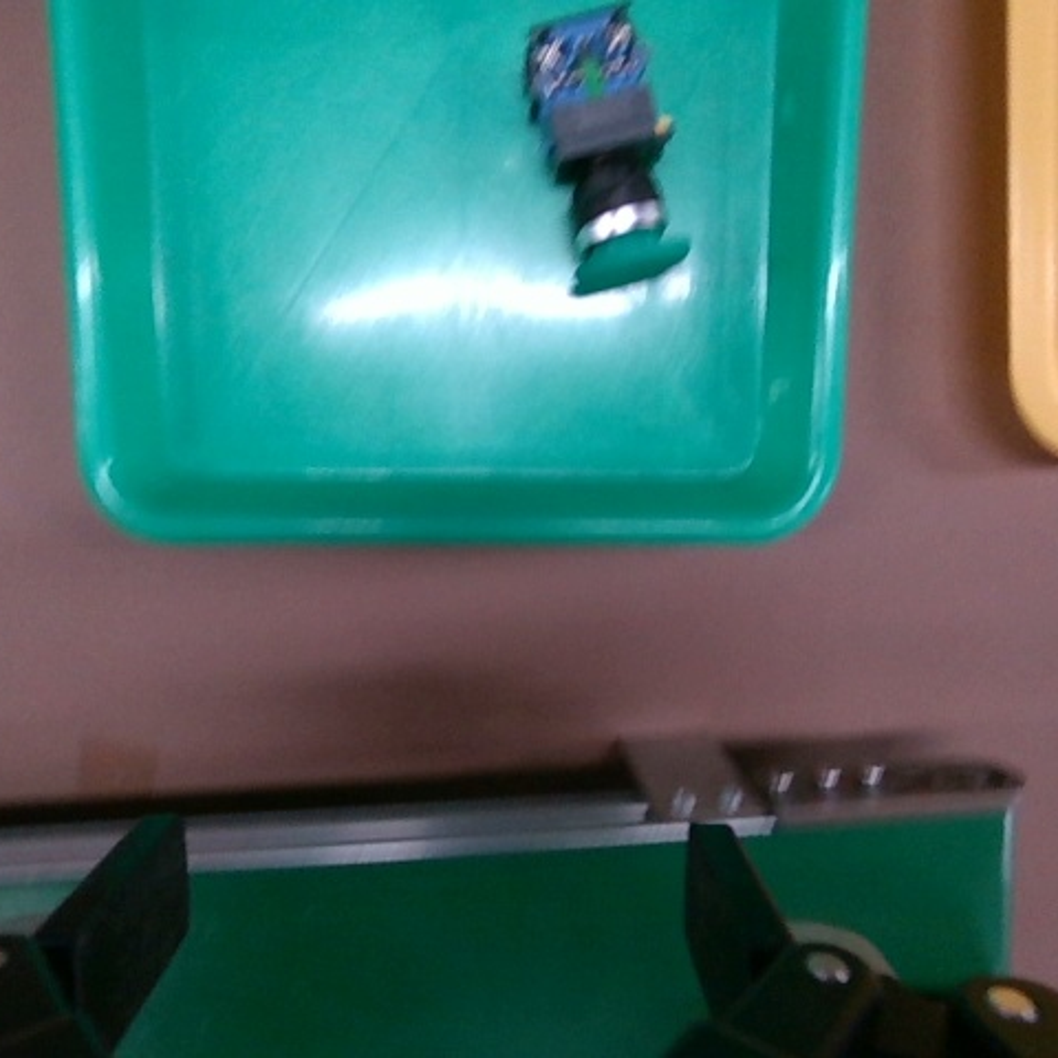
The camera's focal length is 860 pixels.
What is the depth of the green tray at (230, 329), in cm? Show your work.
Actual size: about 24.9 cm
Edge pixels: (67, 272), (847, 272)
Apparent size = 847 - 67 = 780 px
Distance = focal length * actual size / apparent size = 860 * 24.9 / 780 = 27.5 cm
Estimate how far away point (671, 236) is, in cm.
27.3
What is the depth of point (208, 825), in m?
0.267
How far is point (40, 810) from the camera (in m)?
0.322
